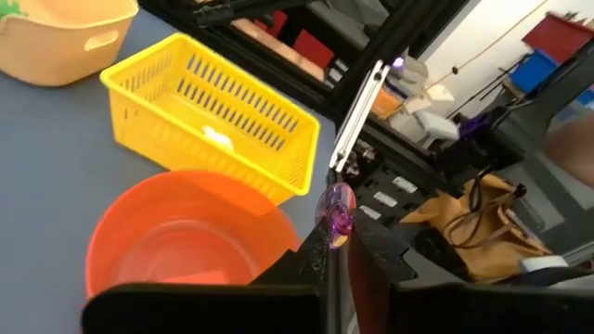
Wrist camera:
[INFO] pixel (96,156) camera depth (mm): 206
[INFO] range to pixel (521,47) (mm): 2487
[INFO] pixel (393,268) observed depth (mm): 63
